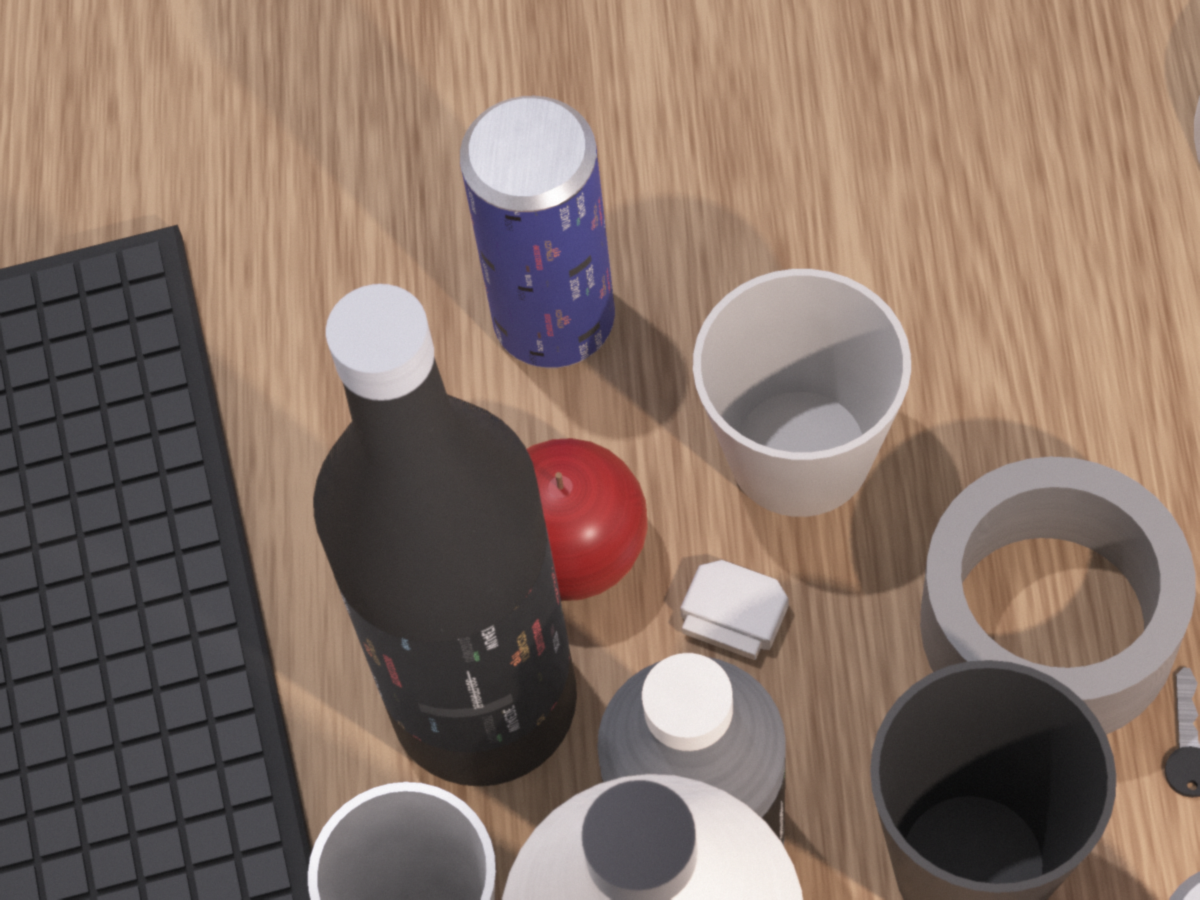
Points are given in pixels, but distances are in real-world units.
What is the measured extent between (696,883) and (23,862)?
0.39 metres

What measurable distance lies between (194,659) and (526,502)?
0.758 ft

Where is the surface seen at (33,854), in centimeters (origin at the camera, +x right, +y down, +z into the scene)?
(-22.0, 15.7, 97.1)

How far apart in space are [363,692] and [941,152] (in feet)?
1.15

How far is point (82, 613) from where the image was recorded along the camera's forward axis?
3.325ft

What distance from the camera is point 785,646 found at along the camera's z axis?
1006 mm

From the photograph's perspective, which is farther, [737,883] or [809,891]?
[809,891]

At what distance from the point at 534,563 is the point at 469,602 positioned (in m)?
0.03

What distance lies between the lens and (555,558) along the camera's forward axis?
3.199ft

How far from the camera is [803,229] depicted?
1094mm

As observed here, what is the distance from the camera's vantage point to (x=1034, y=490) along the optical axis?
979 millimetres

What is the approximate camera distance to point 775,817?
900 mm

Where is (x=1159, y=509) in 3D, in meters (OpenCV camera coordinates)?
(0.217, 0.023, 0.970)

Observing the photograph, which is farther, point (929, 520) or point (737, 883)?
point (929, 520)

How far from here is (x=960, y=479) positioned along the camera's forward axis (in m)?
1.03

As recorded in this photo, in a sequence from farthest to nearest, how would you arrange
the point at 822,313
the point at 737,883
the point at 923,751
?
the point at 822,313, the point at 923,751, the point at 737,883

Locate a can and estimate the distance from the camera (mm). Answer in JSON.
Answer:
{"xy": [540, 229], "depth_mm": 966}

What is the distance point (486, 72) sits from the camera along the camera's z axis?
1142 millimetres
